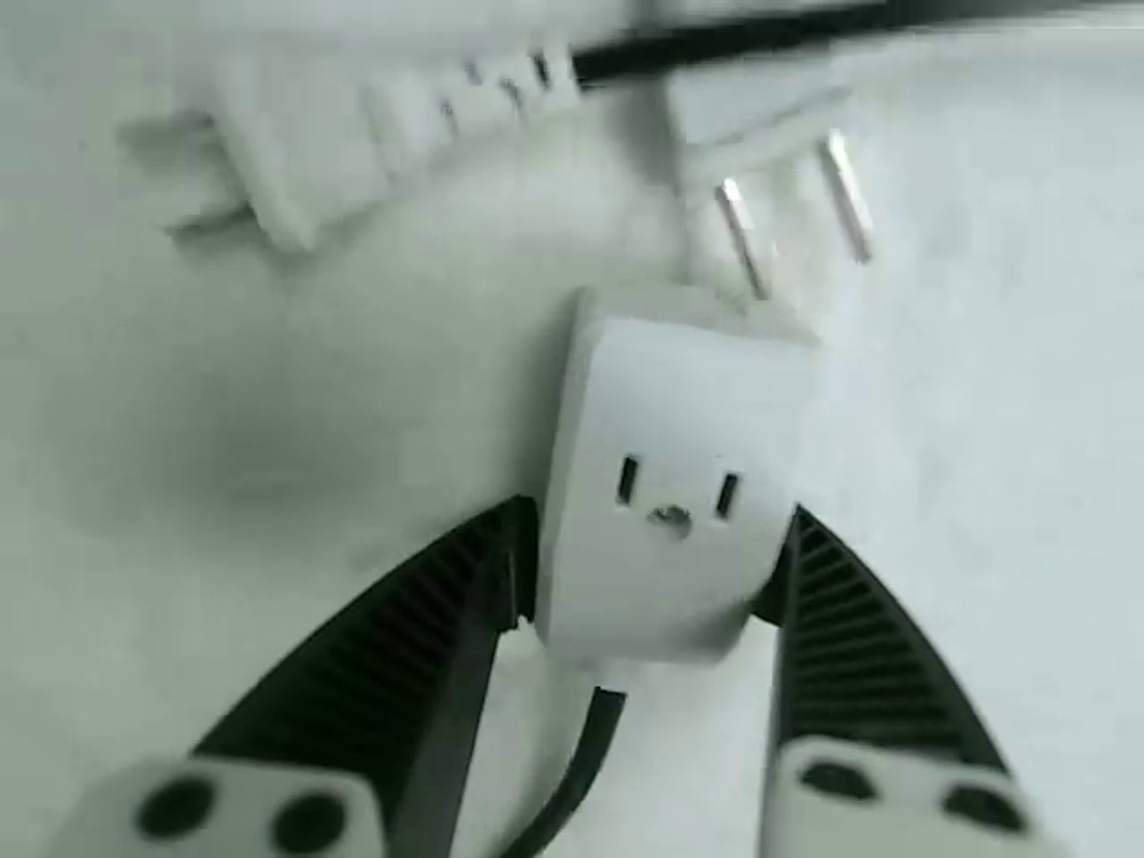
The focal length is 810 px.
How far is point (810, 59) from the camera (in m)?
0.091
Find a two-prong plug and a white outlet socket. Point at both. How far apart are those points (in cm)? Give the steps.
Two-prong plug: at (762, 127), depth ~ 9.6 cm
White outlet socket: at (671, 431), depth ~ 10.3 cm
Difference across the image ~ 3.7 cm
Depth difference = 10.3 - 9.6 = 0.7 cm
Total distance = sqrt(difference across the image**2 + depth difference**2) = sqrt(3.7**2 + 0.7**2) = 3.8 cm
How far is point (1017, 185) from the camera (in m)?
0.102
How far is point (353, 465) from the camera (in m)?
0.122
